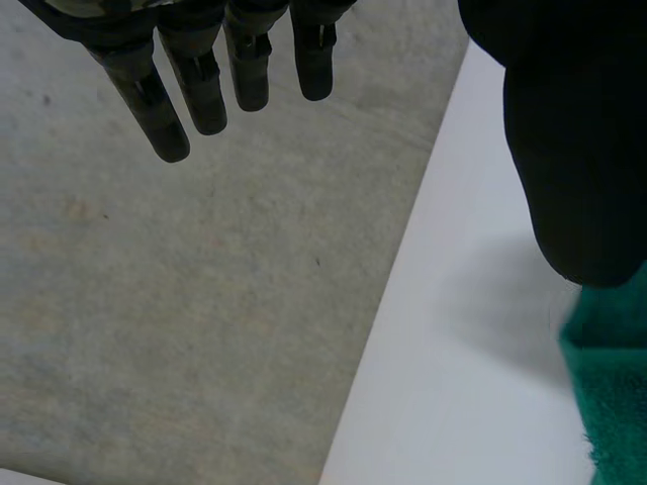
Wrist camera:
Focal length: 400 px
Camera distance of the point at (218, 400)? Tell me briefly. 51.7 cm.
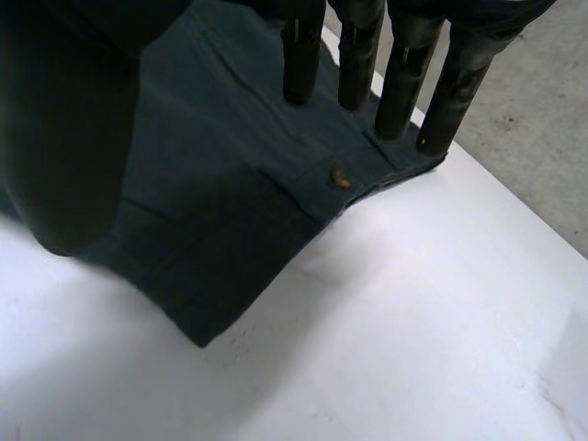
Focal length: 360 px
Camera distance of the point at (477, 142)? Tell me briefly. 59.5 cm.
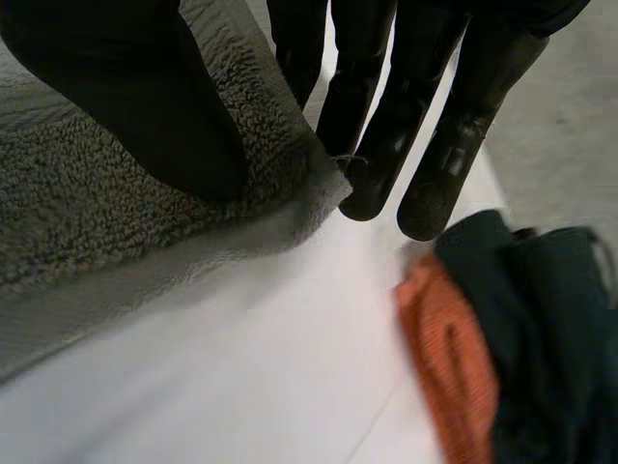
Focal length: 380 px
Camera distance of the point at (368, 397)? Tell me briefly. 24.6 cm.
